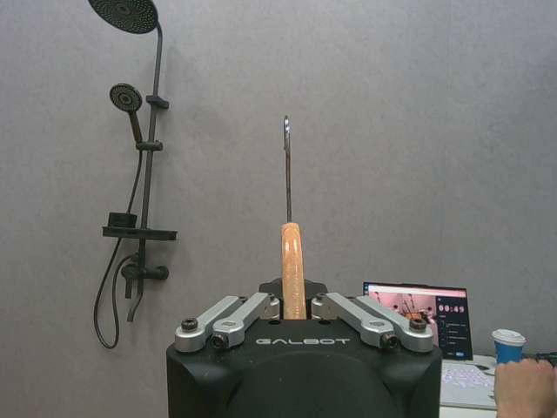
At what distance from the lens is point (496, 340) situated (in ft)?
3.573

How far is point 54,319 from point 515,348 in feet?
5.804

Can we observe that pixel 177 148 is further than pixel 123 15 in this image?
Yes

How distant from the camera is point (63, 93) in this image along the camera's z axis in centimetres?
153.0

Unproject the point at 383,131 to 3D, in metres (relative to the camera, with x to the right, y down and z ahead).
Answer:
(0.427, -0.315, 1.340)

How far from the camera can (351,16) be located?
54.28 inches

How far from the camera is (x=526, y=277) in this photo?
4.090 feet

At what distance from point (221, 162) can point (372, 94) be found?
2.185 feet

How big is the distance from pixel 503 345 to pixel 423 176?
62.8cm

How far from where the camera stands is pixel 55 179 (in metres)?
1.513

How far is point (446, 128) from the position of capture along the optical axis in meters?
1.309

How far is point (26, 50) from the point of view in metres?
1.568

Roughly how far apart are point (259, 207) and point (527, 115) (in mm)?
1077

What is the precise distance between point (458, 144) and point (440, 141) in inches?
2.55

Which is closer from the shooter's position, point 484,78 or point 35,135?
point 484,78

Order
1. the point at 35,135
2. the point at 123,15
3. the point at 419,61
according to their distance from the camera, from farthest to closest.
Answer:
the point at 35,135, the point at 419,61, the point at 123,15

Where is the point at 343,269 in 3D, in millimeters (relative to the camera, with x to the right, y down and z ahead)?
(267, 226, 1334)

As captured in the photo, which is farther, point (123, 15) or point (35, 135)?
point (35, 135)

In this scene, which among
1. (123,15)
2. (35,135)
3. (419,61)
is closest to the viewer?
(123,15)

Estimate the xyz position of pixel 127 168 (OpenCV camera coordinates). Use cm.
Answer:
(-63.8, -18.8, 147.1)

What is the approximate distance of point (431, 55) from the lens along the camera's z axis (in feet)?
4.364

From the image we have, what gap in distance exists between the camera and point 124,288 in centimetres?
143.5

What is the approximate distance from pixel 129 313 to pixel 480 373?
1238 millimetres
